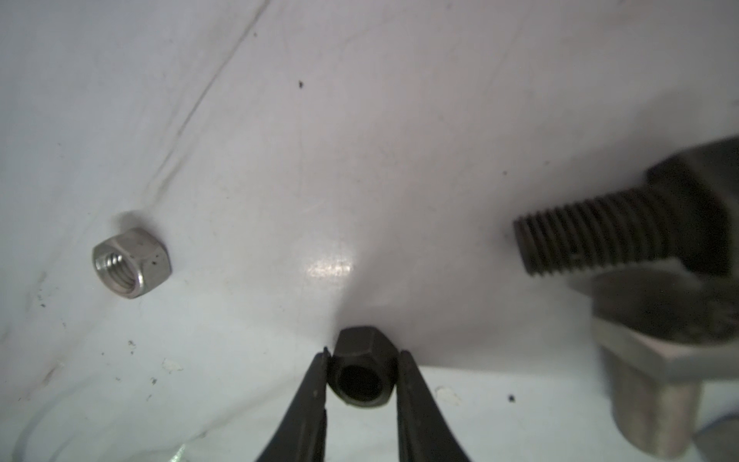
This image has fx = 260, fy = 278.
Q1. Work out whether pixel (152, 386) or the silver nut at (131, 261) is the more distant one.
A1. Pixel (152, 386).

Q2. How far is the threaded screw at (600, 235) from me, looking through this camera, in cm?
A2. About 6 centimeters.

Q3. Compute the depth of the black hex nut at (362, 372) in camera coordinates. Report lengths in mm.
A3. About 92 millimeters.

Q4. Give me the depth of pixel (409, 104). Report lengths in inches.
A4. About 3 inches.

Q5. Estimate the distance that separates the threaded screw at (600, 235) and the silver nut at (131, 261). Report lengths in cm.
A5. About 14 centimeters.

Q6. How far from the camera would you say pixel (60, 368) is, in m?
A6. About 0.16 meters.

